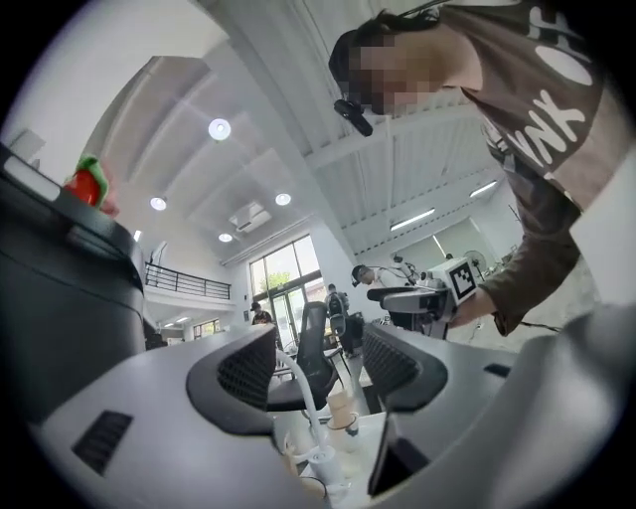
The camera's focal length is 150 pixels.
Work out which of the point at 289,129 and the point at 398,203 is closer to the camera.
A: the point at 398,203
B: the point at 289,129
Answer:
B
Work out which of the point at 328,261 and the point at 323,202 is closer to the camera.
A: the point at 323,202
B: the point at 328,261
Answer:
A
Work out which of the point at 180,233 and the point at 443,242 is closer to the camera.
A: the point at 180,233
B: the point at 443,242
Answer:
B
How far off is the point at 289,129 from the point at 328,261?
A: 7.5ft
B: 14.7ft
Answer:
B
Depth of the point at 438,211 from the viewer?
A: 7.4ft
B: 4.3ft
C: 2.5ft
D: 12.6ft
Answer:
D
